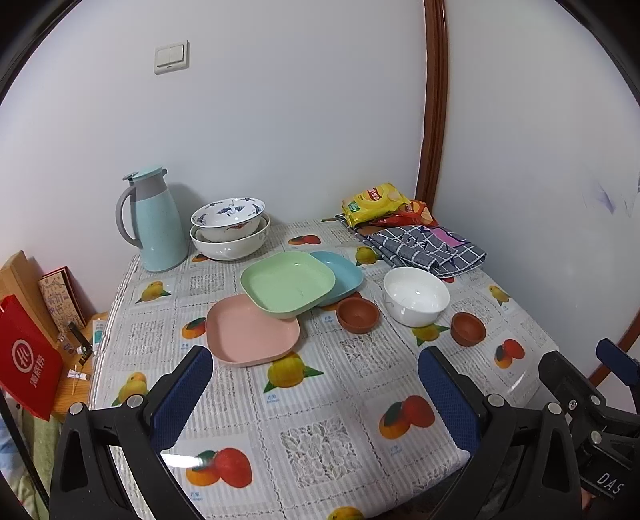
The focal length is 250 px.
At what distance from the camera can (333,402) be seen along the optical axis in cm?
29.1

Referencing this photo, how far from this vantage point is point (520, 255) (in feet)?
1.668

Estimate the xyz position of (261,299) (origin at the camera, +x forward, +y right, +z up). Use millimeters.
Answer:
(403, -91, -34)

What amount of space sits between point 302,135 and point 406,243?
40.1 cm

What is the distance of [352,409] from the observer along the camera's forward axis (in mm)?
283

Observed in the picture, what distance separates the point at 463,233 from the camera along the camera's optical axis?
71.4cm

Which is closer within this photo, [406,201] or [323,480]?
[323,480]

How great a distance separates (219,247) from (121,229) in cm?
23.3

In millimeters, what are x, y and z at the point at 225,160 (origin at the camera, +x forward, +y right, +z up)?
(557, -237, 308)

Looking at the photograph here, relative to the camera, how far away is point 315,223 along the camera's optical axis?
710 mm

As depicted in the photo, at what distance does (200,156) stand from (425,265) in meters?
0.592

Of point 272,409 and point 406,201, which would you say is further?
point 406,201

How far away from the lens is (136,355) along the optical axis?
317 millimetres

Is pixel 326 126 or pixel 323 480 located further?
pixel 326 126

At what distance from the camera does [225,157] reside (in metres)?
0.552

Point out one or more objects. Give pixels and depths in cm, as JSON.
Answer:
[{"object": "green plate", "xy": [287, 282], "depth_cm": 43.0}, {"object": "pink plate", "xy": [251, 332], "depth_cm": 37.7}]

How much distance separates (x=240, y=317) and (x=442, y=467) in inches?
15.00

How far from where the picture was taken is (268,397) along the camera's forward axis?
29.2 cm
